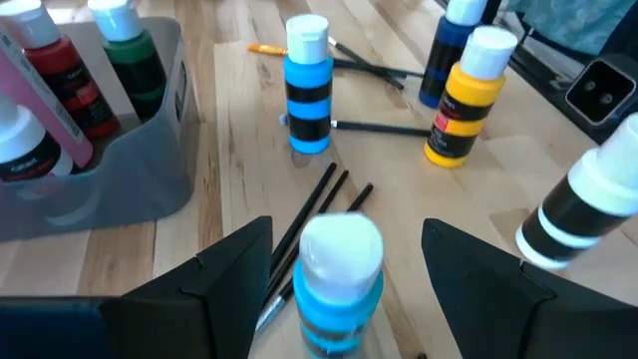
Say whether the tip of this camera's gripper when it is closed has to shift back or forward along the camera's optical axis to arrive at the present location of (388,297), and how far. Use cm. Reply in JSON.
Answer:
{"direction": "forward", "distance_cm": 7.8}

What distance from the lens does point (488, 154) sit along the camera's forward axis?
0.862ft

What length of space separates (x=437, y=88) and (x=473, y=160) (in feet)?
0.240

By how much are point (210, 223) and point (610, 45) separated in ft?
7.297

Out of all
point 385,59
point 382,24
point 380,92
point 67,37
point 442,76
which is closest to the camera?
point 67,37

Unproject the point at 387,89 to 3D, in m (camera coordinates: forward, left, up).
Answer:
(0.320, -0.066, 0.092)

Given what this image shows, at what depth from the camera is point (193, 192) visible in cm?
23.6

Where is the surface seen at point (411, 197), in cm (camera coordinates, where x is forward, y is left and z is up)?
(23.4, -6.5, -1.1)

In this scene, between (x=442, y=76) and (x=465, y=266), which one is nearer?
(x=465, y=266)

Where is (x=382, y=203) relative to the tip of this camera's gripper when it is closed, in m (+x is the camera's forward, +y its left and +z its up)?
(0.121, -0.033, 0.004)

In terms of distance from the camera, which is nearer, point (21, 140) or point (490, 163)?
point (21, 140)

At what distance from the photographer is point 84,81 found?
23.9 centimetres

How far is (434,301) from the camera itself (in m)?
0.185

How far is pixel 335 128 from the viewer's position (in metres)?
0.282

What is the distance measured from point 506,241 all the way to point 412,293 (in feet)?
0.252

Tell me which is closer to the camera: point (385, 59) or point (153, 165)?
point (153, 165)

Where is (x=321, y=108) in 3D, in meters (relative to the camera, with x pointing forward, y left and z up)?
(0.230, 0.000, 0.053)

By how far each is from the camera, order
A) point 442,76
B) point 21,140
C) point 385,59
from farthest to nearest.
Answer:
point 385,59 > point 442,76 > point 21,140

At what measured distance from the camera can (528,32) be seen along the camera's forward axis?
6.402ft

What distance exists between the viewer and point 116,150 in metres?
0.165

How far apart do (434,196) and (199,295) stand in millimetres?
204

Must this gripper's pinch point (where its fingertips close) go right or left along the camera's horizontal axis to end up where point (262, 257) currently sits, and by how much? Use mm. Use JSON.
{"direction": "left", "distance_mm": 26}

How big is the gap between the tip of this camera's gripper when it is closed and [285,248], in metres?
0.103

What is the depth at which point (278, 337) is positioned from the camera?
173 millimetres

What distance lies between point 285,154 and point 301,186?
37 mm

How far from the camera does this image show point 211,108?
0.300 m
